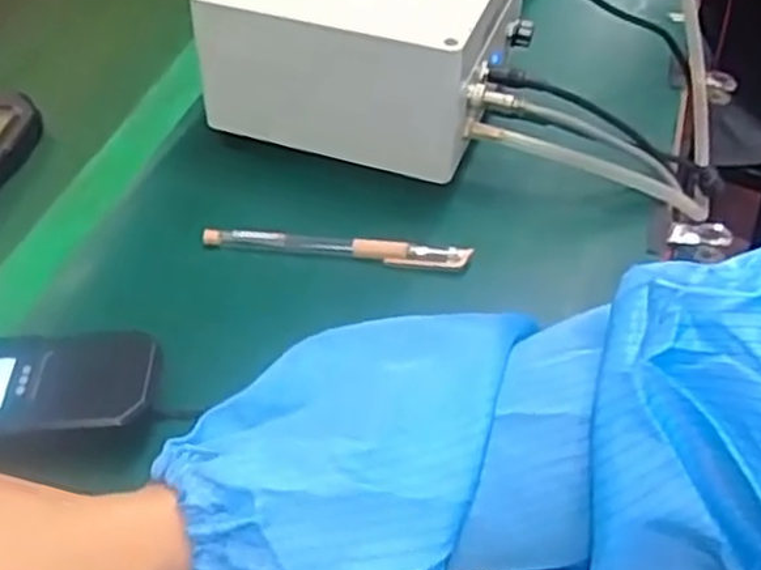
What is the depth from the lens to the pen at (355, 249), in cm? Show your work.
Edge pixels: (201, 234), (470, 261)
True size parallel to the image plane ≈ 15.1 cm
Apparent size = √((470 − 201)² + (261 − 234)²) = 270 px
Focal length ≈ 900 px
Distance = focal length × true size / apparent size = 900 × 15.1 / 270 = 50.3 cm
